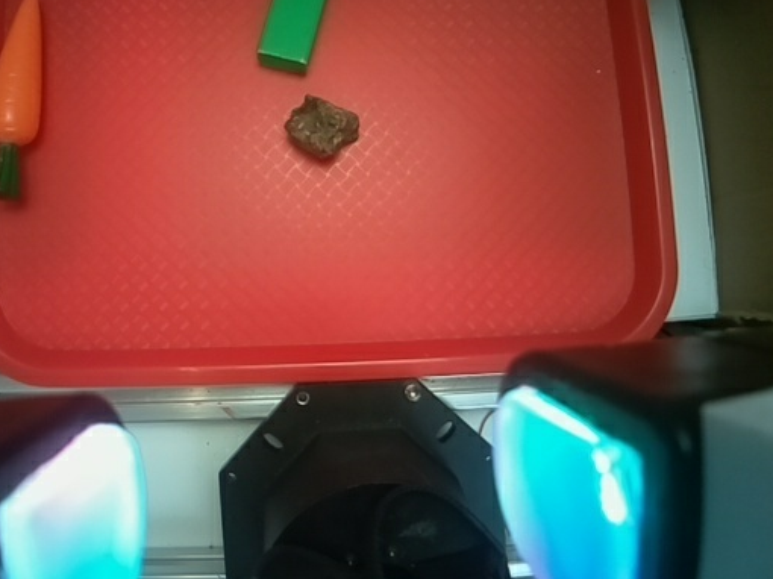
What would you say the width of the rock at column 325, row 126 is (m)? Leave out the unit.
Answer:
0.036
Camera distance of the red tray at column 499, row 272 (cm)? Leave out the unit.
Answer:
26.6
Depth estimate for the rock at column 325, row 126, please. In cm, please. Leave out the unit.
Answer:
26.1
